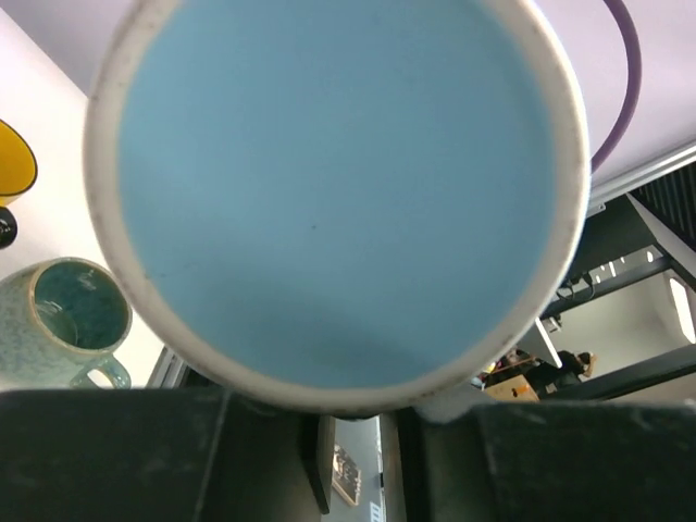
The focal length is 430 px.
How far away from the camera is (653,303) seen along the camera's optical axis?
3.959 m

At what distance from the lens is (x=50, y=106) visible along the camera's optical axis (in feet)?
1.769

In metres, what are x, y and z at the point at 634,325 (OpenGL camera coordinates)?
(2.645, -0.602, -3.958)

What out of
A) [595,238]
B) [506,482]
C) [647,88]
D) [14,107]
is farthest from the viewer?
[595,238]

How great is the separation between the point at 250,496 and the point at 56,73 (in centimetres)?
72.5

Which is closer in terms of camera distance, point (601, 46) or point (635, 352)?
point (601, 46)

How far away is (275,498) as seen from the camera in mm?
40

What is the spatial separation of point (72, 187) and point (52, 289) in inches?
7.30

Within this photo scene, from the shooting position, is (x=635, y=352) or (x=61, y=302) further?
(x=635, y=352)

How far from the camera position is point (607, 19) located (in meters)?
0.617

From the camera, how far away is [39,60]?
1.832ft

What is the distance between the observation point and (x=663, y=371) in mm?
3467

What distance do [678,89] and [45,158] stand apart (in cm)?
90.6

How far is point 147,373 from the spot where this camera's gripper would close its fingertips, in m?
0.436

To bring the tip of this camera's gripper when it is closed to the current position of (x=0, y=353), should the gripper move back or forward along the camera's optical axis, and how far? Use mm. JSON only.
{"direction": "forward", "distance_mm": 186}

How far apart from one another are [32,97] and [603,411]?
67.6cm

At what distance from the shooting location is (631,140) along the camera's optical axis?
71.2 centimetres

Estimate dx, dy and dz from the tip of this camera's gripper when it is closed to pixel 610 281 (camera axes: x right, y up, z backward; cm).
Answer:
(214.6, -14.3, -336.9)

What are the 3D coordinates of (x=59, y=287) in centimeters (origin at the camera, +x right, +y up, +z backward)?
(-27.2, -2.4, -38.8)

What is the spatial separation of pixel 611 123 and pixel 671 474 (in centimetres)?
82.2

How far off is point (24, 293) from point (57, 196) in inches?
8.12

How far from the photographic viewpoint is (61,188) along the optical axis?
1.636 ft

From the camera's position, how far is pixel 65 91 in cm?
57.3

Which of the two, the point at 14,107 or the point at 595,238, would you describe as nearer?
the point at 14,107

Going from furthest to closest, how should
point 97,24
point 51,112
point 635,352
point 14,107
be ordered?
point 635,352, point 97,24, point 51,112, point 14,107

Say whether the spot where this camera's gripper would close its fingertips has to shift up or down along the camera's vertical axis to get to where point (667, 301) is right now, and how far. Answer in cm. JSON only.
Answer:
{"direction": "down", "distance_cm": 35.2}

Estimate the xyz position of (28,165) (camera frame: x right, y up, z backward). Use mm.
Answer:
(-295, 87, -381)
